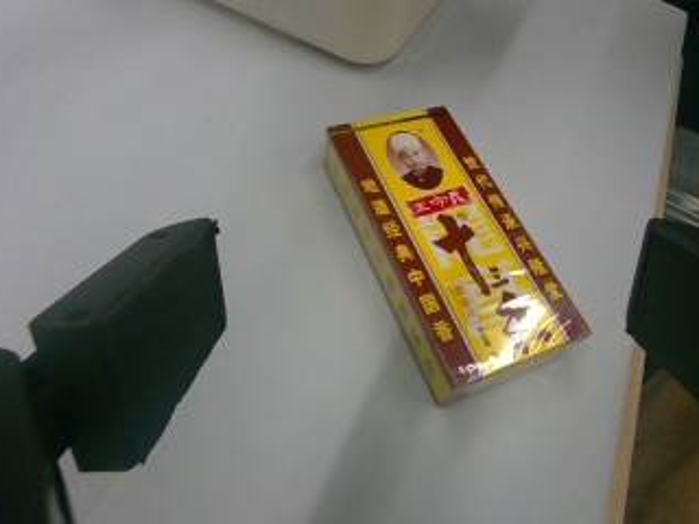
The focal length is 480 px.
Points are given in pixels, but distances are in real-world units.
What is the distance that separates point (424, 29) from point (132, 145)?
0.182 metres

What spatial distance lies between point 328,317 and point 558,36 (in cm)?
25.6

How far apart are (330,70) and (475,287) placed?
0.152 meters

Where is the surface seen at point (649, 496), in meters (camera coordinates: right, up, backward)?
(0.110, -0.086, -0.162)

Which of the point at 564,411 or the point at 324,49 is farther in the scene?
the point at 324,49

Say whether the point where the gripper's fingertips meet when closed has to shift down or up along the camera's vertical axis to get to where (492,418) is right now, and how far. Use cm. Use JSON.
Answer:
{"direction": "down", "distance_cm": 5.4}

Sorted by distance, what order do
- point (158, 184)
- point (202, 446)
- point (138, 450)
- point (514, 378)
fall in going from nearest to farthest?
point (138, 450), point (202, 446), point (514, 378), point (158, 184)

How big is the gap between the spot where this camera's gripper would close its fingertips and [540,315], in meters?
0.076

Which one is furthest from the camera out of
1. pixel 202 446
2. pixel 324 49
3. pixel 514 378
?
pixel 324 49

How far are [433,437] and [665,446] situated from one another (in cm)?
9.3

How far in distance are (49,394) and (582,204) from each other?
229 mm

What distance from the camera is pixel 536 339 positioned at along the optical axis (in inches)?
6.32

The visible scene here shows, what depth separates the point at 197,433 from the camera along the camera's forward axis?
156 millimetres

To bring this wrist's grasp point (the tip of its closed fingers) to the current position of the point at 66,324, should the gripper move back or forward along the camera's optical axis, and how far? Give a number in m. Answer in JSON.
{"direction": "back", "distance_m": 0.046}

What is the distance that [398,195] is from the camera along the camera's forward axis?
0.612 feet

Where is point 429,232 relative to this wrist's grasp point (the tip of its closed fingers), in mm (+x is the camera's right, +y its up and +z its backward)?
(10, 13, -69)

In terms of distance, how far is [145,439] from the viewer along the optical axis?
0.072 meters

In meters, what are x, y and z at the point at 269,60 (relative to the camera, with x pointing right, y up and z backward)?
(-0.041, 0.107, -0.256)

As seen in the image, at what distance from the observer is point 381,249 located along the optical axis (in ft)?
0.587

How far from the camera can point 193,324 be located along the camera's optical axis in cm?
8.5

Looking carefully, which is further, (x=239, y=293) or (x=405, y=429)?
(x=239, y=293)

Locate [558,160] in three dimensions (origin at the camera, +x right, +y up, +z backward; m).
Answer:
(0.110, 0.054, -0.241)

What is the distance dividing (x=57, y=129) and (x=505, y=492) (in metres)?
0.230

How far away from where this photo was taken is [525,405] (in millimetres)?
171

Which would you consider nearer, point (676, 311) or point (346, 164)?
point (676, 311)

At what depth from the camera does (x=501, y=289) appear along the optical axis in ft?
0.556

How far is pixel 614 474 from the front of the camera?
0.161 m
